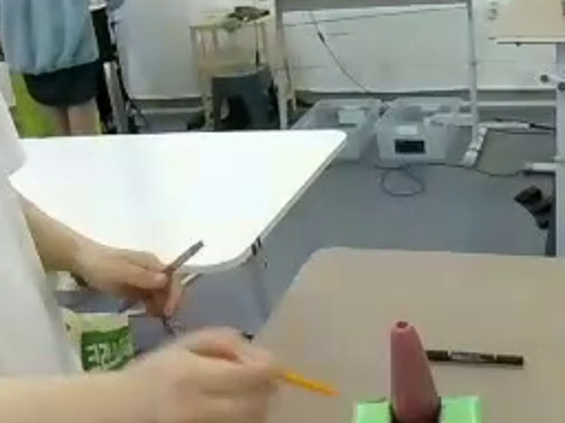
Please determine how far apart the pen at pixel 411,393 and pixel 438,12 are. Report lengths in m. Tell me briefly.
I get 4.32 meters.
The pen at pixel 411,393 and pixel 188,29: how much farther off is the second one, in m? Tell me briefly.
The gap is 4.72 meters.
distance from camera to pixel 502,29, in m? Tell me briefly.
Somewhere near 2.40 meters.
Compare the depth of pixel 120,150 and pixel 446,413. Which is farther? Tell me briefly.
I think pixel 120,150.
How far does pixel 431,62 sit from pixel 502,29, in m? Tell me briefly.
Straight line: 1.99 meters.
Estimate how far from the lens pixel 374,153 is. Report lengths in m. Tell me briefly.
Close to 3.98 meters.
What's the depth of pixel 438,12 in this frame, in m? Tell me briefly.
The depth is 4.23 meters.
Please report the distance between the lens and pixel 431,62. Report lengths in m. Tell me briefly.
Approximately 4.37 meters.
